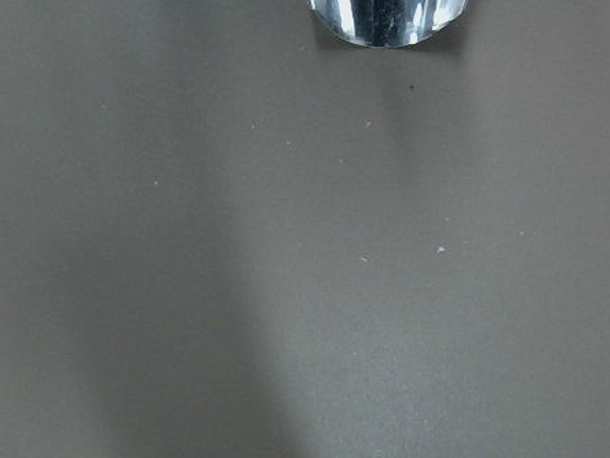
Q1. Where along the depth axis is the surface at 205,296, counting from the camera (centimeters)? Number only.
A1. 32.0

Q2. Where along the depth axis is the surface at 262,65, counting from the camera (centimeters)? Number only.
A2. 30.6

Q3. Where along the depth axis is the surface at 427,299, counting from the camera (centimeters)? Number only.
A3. 31.6

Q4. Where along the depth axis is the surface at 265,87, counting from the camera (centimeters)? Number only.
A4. 30.7

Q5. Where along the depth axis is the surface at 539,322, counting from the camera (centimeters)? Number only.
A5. 31.5

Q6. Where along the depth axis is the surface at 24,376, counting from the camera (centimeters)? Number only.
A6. 32.7

